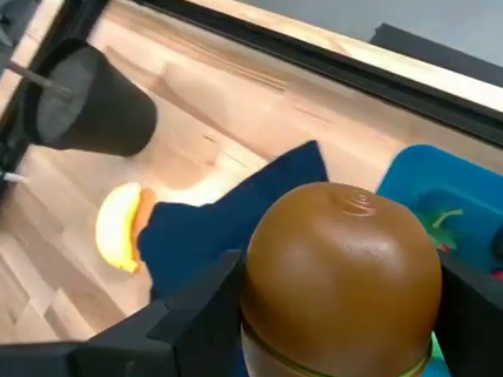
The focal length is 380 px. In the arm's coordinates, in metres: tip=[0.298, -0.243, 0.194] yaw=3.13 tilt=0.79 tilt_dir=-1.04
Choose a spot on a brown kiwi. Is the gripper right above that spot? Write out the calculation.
Brown kiwi: pixel (343, 297)
Spot straight below the gripper: (338, 267)
Offset right in the picture ~ 0.011 m
Offset up in the picture ~ -0.010 m
Picture right, in the arm's axes = (cos(yaw), sin(yaw)) = (cos(3.13), sin(3.13)) = (-1.000, 0.012)
Picture up, in the arm's axes = (-sin(yaw), cos(yaw)) = (-0.012, -1.000)
Move = offset right * picture right + offset up * picture up = 0.011 * (-1.000, 0.012) + (-0.010) * (-0.012, -1.000) = (-0.011, 0.010) m
Goal = tip + move = (0.298, -0.243) + (-0.011, 0.010) = (0.287, -0.233) m
Length of the move = sqrt((-0.011)**2 + 0.010**2) = 0.015 m
Lined up (within 0.02 m)? 0.015 < 0.02, so yes
